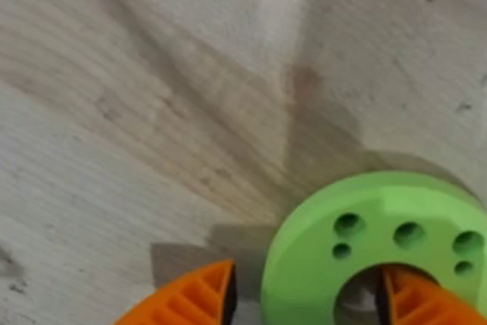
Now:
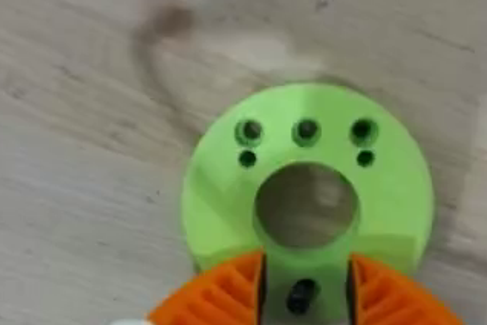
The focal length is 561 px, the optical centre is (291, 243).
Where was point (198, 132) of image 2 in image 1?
[295, 199]
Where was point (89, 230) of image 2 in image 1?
[153, 264]
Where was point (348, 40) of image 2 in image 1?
[479, 148]
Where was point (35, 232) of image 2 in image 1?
[95, 253]
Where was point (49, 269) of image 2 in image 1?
[100, 290]
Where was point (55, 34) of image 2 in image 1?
[169, 64]
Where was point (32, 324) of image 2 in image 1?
out of view
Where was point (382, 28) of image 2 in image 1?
out of view
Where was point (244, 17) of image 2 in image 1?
[380, 98]
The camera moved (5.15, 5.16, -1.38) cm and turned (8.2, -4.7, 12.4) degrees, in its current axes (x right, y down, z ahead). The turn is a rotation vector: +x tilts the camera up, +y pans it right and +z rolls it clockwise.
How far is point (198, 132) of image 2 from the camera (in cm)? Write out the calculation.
In image 1: (295, 199)
Lens distortion: small
Without the rotation = (295, 199) rotated by (-8.2, 4.7, -12.4) degrees = (340, 274)
Parallax in x = 340 - 198 = 142 px
Pixels from centre = 340 - 291 = 49 px
Depth = (focal length * move right - pixels from centre * move ahead) / parallax = (561 * 5.15 - 49 * (-1.38)) / 142 = (2889.15 - (-67.62)) / 142 = 2956.77 / 142 = 20.8 cm
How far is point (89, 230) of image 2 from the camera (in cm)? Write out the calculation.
In image 1: (153, 264)
Lens distortion: small
Without the rotation = (153, 264) rotated by (-8.2, 4.7, -12.4) degrees = (215, 368)
Parallax in y = 368 - 230 = 138 px
Pixels from centre = 368 - 243 = 125 px
Depth = (focal length * move down - pixels from centre * move ahead) / parallax = (561 * 5.16 - 125 * (-1.38)) / 138 = (2894.76 - (-172.5)) / 138 = 3067.26 / 138 = 22.2 cm
